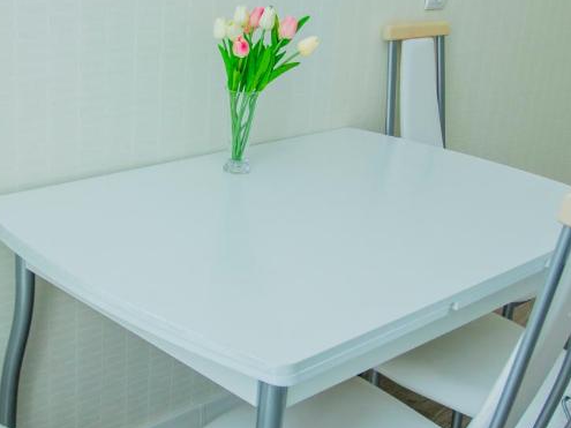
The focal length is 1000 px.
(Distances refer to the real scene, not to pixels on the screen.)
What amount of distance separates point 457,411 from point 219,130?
2.65ft

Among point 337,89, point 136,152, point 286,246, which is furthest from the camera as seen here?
point 337,89

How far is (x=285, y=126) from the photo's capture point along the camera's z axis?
7.96ft

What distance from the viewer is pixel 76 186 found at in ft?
6.35

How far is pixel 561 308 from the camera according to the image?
1.38 meters

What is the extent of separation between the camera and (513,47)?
10.2ft

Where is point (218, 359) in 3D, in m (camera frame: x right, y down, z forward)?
(-0.09, 0.20, 1.35)

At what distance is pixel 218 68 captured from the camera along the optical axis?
2207mm

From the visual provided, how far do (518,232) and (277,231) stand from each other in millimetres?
459

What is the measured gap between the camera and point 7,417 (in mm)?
1970

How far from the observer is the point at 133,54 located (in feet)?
6.63

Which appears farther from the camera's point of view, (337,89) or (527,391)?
(337,89)

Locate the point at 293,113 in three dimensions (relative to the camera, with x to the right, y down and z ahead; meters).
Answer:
(0.02, -0.24, 2.44)

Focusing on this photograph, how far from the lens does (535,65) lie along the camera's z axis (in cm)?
325

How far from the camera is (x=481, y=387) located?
6.22ft

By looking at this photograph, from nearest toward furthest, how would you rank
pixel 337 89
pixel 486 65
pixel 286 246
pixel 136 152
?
pixel 286 246, pixel 136 152, pixel 337 89, pixel 486 65

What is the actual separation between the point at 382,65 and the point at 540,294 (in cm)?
143

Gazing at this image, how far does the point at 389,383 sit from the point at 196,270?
53.1 inches

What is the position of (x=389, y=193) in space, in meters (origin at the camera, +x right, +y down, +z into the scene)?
(0.21, -0.04, 2.06)

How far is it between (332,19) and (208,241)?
95cm

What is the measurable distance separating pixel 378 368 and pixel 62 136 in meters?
0.76

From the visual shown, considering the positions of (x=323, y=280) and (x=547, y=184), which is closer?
(x=323, y=280)

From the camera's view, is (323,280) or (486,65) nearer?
(323,280)
